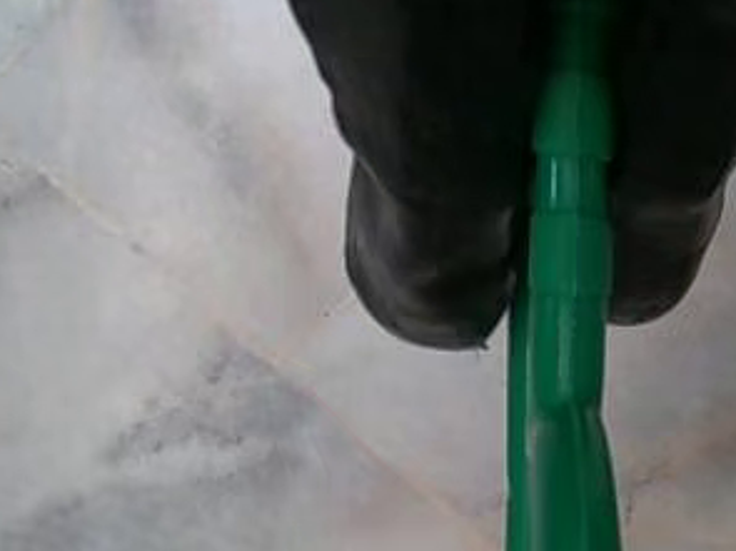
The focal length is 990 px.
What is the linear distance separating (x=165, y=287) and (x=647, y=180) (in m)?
0.583

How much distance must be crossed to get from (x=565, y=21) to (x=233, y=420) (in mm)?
584

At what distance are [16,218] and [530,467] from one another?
62.3cm

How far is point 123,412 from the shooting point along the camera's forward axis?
63.8cm

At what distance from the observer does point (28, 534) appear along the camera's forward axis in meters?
0.643

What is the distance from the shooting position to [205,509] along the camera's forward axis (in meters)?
0.631

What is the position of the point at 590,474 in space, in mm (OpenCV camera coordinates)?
(14, 13, 63)

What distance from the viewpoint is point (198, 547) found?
0.630 metres

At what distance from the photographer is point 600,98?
6.7cm

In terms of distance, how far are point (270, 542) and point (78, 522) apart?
12.0cm

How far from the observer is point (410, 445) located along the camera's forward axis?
61.7cm

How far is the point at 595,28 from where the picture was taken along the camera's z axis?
0.065 m

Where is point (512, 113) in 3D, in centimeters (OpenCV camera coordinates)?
(1.0, -1.1, 6.7)

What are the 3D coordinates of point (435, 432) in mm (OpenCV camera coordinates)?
(43, 98, 615)

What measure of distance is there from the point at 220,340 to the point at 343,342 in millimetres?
75

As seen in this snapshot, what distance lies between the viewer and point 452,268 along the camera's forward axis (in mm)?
83

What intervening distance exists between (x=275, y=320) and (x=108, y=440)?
0.128 m

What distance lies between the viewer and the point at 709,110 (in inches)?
2.61
